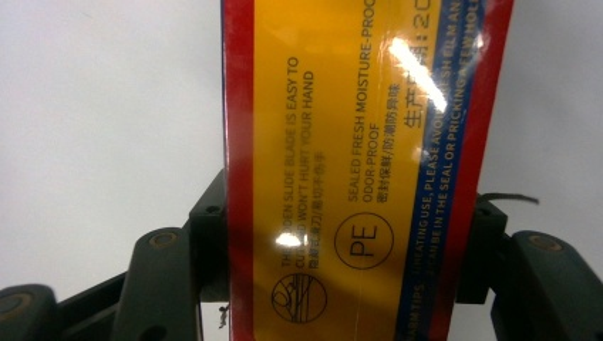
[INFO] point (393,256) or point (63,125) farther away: point (63,125)
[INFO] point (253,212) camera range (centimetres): 6.9
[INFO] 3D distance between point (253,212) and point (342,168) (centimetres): 2.2
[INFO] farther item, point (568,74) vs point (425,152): point (568,74)
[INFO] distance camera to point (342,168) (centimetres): 6.5
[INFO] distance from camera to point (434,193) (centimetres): 6.6
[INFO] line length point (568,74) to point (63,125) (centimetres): 20.1
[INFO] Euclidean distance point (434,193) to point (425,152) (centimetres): 0.9
